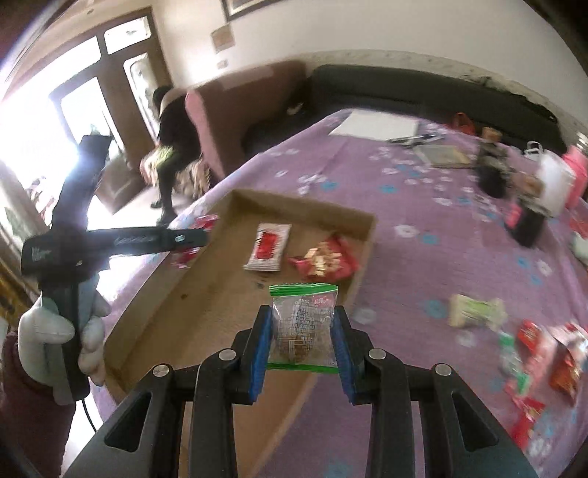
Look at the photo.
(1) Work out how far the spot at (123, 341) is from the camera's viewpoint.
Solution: about 7.4 inches
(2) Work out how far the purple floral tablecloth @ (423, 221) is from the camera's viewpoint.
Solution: about 10.2 inches
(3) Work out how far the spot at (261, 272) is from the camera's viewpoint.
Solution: about 9.5 inches
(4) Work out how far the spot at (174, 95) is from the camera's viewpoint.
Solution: about 44.3 inches
